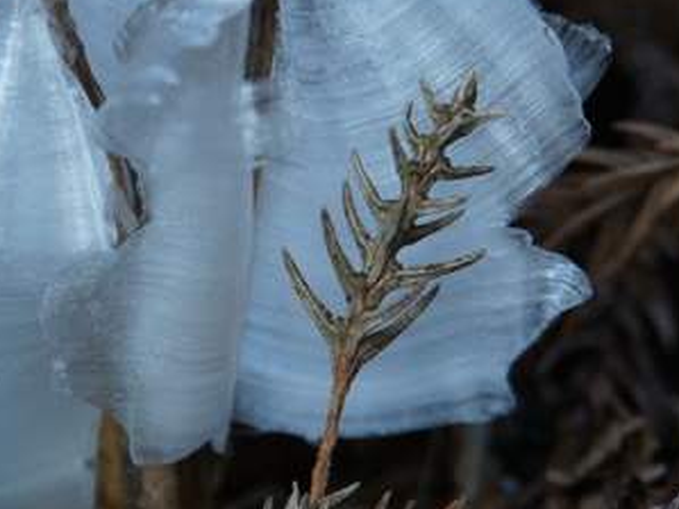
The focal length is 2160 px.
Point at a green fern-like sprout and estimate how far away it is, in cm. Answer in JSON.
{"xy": [384, 246], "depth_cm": 16.1}
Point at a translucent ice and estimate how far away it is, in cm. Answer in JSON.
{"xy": [198, 242], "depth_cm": 17.0}
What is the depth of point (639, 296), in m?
0.222
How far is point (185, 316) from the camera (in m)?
0.172
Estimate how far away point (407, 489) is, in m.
0.220
